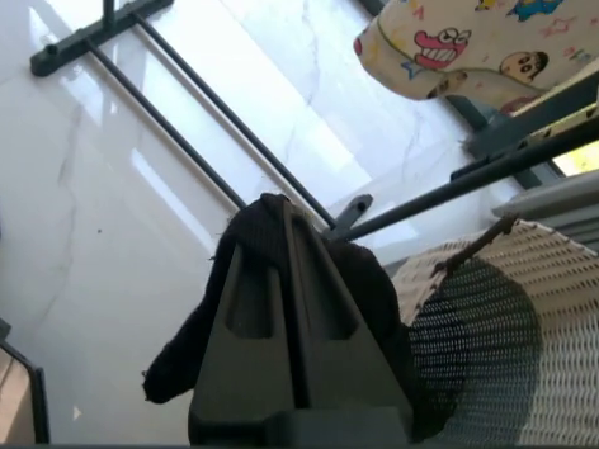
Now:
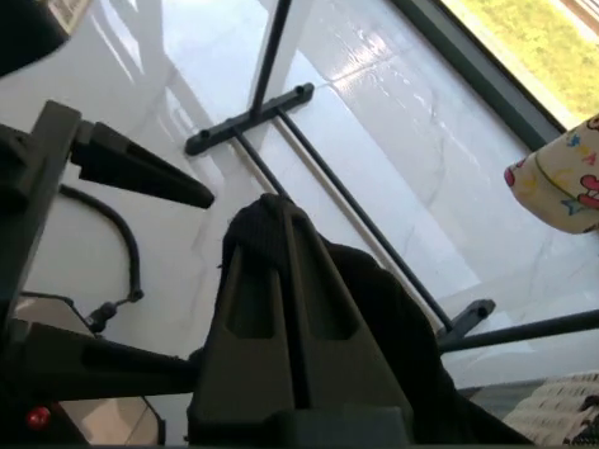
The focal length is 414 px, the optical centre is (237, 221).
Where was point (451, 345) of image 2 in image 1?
[334, 242]
